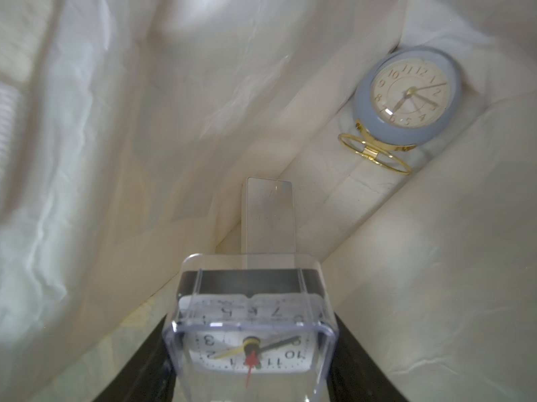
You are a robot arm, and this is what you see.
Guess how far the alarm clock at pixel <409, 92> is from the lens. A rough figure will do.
Somewhere near 8 in.

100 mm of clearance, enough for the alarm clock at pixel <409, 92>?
yes

